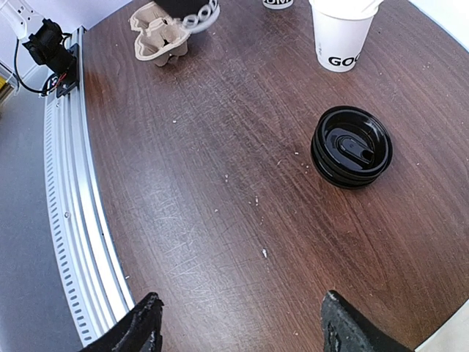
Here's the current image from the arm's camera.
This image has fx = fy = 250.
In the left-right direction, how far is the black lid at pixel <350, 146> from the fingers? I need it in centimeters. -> 12.1 cm to the right, approximately.
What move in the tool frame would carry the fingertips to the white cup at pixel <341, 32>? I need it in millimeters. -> Go 122 mm to the right, 144 mm up and 235 mm forward.
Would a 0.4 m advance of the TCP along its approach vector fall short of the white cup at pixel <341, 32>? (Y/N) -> N.
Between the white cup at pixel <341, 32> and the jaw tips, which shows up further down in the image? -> The jaw tips are further down in the image.
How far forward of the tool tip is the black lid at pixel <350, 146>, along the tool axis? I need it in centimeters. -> About 18.3 cm.
